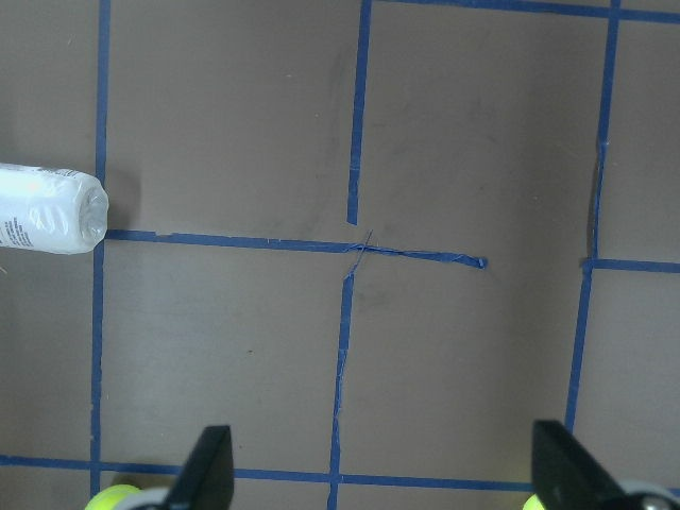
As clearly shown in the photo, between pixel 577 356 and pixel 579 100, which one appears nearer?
pixel 579 100

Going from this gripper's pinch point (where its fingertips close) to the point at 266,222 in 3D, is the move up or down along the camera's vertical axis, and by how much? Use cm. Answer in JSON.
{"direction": "up", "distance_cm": 9.1}

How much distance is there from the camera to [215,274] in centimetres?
48.4

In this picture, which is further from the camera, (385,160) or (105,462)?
(105,462)

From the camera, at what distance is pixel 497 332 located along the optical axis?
0.496 meters

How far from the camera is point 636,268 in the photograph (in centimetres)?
49.0

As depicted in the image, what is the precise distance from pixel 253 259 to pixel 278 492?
0.808 ft

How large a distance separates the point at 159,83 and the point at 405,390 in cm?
38.2

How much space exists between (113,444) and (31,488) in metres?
0.100

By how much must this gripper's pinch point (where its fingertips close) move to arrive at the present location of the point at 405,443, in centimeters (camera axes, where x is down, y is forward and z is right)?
(13.6, 34.9, 5.4)

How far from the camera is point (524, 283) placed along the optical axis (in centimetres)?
49.0

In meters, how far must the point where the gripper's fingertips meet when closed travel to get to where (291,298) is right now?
0.334

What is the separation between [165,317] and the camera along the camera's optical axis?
488mm

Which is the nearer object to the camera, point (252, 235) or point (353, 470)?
point (252, 235)

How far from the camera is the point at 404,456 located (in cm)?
51.2

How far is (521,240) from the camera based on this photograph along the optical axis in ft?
1.591

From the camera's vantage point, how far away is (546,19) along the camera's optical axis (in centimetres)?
45.9

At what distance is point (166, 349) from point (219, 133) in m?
0.219

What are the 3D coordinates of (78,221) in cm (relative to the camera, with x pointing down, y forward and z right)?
(-3.0, 41.3, -22.1)

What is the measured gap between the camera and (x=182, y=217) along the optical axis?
477 millimetres

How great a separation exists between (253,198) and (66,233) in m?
0.163

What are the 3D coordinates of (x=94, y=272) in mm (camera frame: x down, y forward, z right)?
(15, 482, -242)

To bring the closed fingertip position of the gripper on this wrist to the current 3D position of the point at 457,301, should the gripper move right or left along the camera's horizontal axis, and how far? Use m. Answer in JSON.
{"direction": "right", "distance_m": 0.103}

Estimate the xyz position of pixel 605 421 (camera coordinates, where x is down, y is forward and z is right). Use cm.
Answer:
(17.1, 51.1, 27.4)

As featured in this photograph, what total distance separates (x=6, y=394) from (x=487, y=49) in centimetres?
58.1
